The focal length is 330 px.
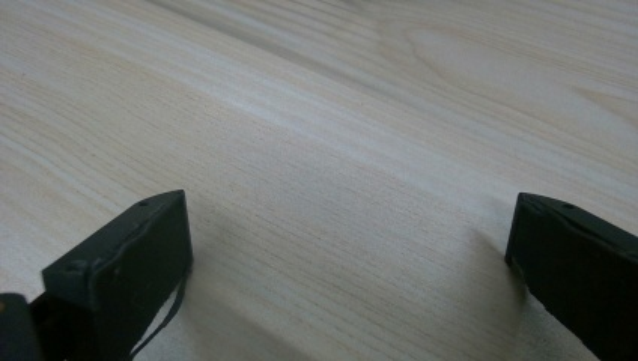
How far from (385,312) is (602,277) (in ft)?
0.161

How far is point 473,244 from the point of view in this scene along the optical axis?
99mm

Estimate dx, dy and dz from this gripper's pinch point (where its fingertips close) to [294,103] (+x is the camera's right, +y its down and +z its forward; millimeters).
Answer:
(-18, -36, 12)

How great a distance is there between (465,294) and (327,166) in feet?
0.187

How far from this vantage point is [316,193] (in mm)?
107

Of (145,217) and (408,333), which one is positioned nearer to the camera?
(145,217)

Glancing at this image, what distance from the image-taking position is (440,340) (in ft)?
0.285

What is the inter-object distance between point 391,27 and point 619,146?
97mm

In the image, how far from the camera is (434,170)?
0.111 m

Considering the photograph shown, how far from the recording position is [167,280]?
0.072 m

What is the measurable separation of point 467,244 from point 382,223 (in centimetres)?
2.6

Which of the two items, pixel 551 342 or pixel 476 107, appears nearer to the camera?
pixel 551 342

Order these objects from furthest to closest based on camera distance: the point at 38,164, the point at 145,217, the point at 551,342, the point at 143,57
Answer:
the point at 143,57 → the point at 38,164 → the point at 551,342 → the point at 145,217

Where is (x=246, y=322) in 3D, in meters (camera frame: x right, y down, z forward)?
(-0.020, 0.039, 0.089)

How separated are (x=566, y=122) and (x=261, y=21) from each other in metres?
0.130

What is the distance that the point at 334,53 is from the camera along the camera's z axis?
5.37 inches

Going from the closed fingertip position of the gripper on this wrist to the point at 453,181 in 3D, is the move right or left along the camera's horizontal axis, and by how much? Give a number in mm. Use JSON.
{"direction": "right", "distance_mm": 36}

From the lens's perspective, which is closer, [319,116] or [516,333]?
[516,333]

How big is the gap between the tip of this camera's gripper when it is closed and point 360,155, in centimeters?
1.6

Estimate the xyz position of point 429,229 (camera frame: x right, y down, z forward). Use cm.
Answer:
(3.4, 1.5, 10.1)

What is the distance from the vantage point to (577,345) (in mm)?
86

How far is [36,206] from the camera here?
0.105m

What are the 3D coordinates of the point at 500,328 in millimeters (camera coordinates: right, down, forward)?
(49, 40, 88)

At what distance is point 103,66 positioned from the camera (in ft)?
0.436

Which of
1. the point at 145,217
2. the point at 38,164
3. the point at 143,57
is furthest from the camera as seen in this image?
the point at 143,57

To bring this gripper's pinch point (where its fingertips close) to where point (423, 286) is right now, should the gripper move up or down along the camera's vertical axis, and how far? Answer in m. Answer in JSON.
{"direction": "down", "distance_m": 0.024}

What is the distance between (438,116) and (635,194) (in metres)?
0.067
